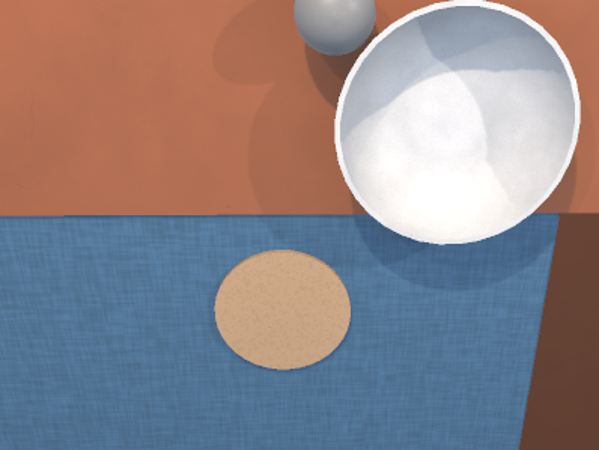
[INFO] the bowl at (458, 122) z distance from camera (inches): 16.1
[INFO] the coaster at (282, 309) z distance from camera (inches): 18.2
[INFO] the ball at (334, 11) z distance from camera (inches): 13.7
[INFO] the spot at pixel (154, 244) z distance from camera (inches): 17.7
